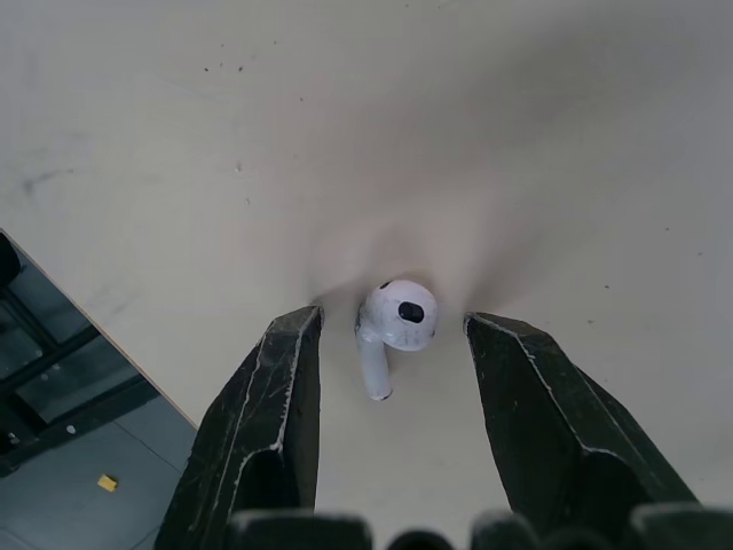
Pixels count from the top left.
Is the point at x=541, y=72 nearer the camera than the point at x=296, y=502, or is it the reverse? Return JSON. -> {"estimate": "point at x=296, y=502"}
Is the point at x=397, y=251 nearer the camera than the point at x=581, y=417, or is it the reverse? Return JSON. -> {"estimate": "point at x=581, y=417"}
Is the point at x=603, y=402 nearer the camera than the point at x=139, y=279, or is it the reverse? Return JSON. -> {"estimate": "point at x=603, y=402"}
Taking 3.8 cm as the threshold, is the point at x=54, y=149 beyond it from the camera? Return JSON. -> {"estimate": true}
